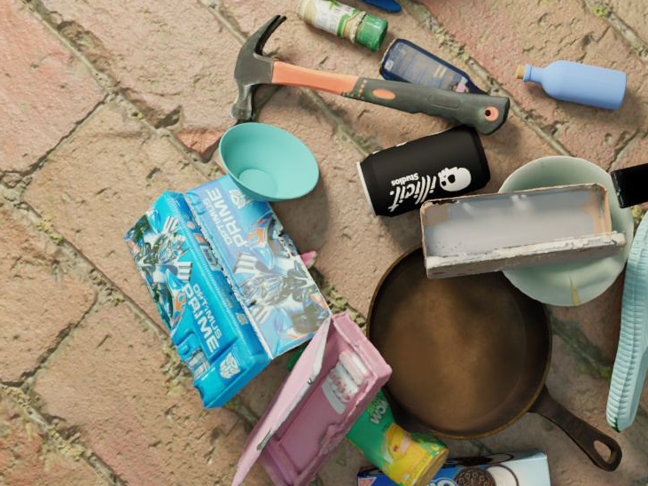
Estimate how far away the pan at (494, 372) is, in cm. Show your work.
Edges: (384, 393), (618, 445)
Actual size across the view ≈ 28.1 cm
Size in the image = √((618 - 384)² + (445 - 393)²) = 240 px
Focal length ≈ 810 px
Distance = focal length · actual size / size in the image = 810 · 28.1 / 240 = 94.8 cm
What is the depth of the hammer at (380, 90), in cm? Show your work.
Edges: (236, 84), (507, 98)
Actual size across the view ≈ 31.9 cm
Size in the image = √((507 - 236)² + (98 - 84)²) = 271 px
Distance = focal length · actual size / size in the image = 810 · 31.9 / 271 = 95.3 cm
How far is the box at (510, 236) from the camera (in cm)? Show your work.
Edges: (423, 258), (623, 233)
Actual size across the view ≈ 22.4 cm
Size in the image = √((623 - 423)² + (258 - 233)²) = 202 px
Distance = focal length · actual size / size in the image = 810 · 22.4 / 202 = 89.8 cm
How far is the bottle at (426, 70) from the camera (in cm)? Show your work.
Edges: (379, 73), (485, 92)
Actual size across the view ≈ 13.0 cm
Size in the image = √((485 - 379)² + (92 - 73)²) = 108 px
Distance = focal length · actual size / size in the image = 810 · 13.0 / 108 = 97.5 cm
